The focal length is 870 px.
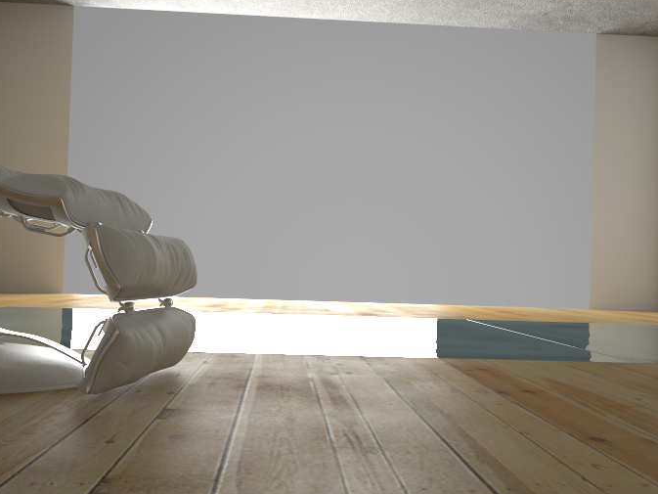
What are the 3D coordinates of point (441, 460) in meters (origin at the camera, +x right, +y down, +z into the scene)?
(0.14, 0.27, 1.08)

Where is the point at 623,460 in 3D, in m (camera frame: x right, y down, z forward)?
(0.38, 0.27, 1.10)

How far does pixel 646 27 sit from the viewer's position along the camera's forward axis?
743 centimetres

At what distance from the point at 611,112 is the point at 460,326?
4254 millimetres

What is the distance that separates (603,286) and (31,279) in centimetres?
494

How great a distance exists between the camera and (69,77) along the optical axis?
24.4ft

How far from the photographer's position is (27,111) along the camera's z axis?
24.4ft

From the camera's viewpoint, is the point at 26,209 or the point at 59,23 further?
the point at 59,23

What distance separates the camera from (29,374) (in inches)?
63.3

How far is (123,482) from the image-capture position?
0.92 m

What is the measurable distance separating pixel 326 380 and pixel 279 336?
1291 mm

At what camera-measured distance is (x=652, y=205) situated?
7646 millimetres

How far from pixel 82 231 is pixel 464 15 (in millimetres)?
6291

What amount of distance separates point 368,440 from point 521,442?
22 cm

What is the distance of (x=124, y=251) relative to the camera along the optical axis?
1490 millimetres

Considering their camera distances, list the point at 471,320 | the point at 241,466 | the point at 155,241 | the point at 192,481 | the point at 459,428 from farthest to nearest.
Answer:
the point at 471,320 → the point at 155,241 → the point at 459,428 → the point at 241,466 → the point at 192,481

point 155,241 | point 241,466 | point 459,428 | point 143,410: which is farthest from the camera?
point 155,241

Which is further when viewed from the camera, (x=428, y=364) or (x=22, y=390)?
(x=428, y=364)

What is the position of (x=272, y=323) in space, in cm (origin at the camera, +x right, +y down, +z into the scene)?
(-26, 35, 394)

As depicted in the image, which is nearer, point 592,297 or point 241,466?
point 241,466

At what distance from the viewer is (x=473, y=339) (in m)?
3.25

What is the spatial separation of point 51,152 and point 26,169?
25 cm

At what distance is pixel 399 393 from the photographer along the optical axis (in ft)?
5.52
